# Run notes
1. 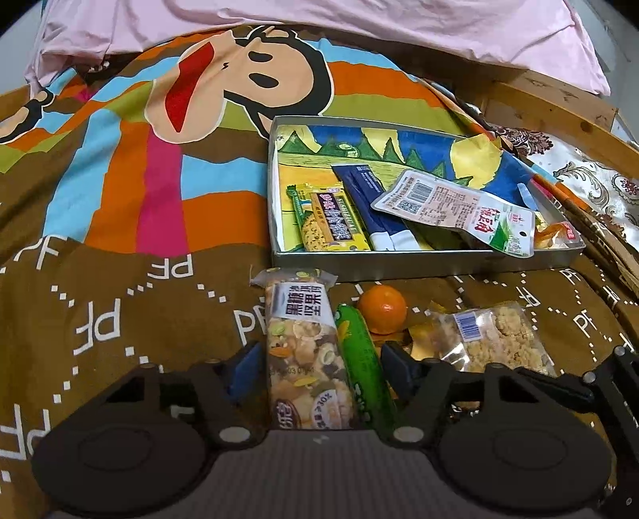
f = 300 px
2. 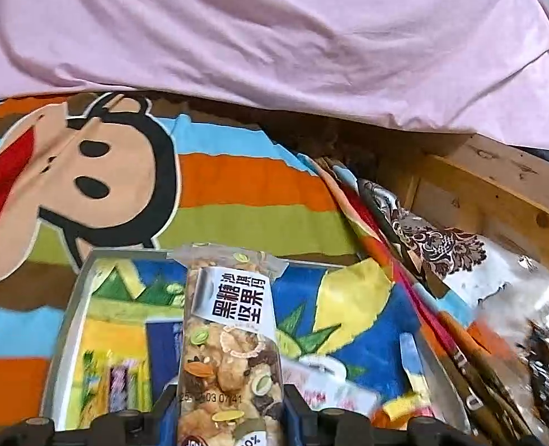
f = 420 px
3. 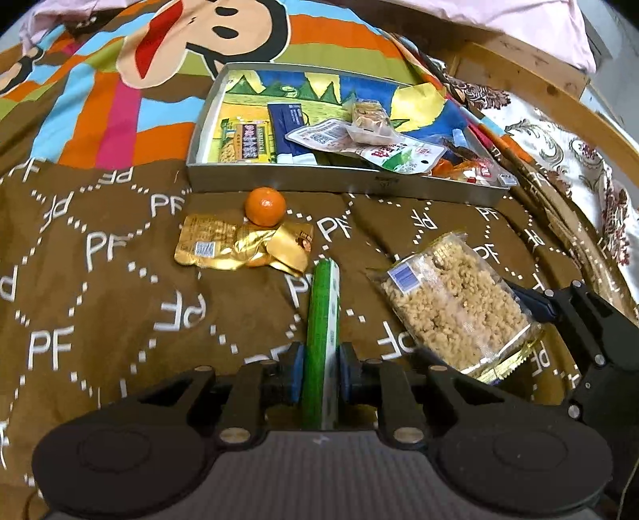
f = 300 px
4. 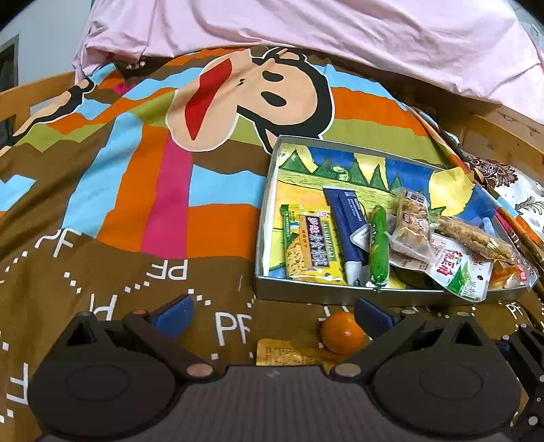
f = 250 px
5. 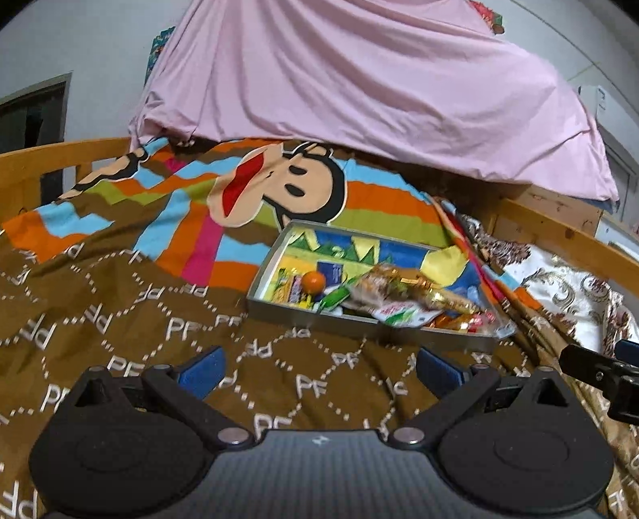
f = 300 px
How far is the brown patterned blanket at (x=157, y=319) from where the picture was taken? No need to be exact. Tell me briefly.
Roughly 27 cm.

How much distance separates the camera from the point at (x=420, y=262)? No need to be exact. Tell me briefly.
Roughly 57 cm.

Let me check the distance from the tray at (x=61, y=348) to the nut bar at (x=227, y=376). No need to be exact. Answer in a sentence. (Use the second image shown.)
I get 25 cm.

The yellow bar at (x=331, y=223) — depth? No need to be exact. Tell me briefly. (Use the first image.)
Around 25 cm.

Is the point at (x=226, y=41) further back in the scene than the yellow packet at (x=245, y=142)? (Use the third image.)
Yep.

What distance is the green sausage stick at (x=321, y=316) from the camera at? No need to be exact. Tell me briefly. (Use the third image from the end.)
Depth: 15 cm.

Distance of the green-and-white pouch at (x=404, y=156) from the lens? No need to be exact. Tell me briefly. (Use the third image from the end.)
27 cm or so.

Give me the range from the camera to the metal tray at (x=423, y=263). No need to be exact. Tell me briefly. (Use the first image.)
Approximately 22 cm.

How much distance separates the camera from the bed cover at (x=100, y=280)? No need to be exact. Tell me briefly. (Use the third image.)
14 cm, roughly.

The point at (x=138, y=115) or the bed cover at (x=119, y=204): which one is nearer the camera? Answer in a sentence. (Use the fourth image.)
That would be the bed cover at (x=119, y=204).

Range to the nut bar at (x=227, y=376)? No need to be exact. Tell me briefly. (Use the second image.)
13 cm.

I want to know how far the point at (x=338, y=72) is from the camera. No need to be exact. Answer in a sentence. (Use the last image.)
It's 77 cm away.

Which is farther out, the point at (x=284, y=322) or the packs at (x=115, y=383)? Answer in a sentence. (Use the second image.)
The more distant is the point at (x=284, y=322).

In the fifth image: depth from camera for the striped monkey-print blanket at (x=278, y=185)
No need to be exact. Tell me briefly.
Roughly 63 cm from the viewpoint.

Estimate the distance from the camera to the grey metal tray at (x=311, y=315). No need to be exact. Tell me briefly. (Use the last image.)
36 cm.

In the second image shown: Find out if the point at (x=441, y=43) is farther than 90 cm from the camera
Nope.

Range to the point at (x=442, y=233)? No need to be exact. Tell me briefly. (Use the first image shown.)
Roughly 25 cm from the viewpoint.

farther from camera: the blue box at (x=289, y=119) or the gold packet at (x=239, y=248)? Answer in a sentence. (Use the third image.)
The blue box is deeper.

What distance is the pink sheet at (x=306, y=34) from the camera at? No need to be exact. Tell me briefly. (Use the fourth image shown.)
46 cm or so.

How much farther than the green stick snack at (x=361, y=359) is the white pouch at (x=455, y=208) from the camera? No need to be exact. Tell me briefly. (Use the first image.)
About 12 cm.

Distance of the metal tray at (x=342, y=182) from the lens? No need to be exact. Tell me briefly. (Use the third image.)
Roughly 27 cm.

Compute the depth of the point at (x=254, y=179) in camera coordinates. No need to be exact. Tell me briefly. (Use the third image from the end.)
About 25 cm from the camera.

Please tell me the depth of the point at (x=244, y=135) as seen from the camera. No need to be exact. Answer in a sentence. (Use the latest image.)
That's 78 cm.

